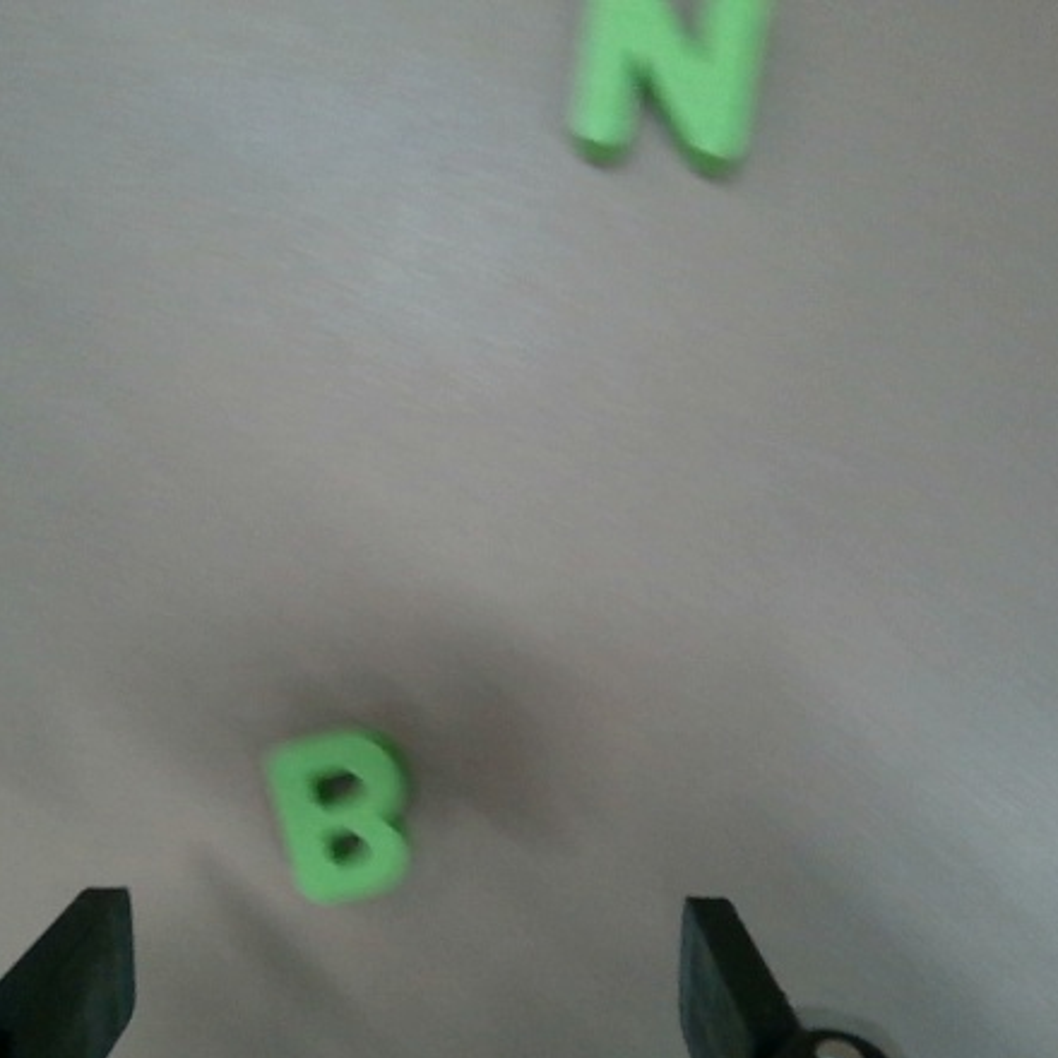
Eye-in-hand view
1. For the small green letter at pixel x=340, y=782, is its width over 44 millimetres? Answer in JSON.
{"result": false}
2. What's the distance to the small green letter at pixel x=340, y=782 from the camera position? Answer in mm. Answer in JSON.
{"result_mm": 185}
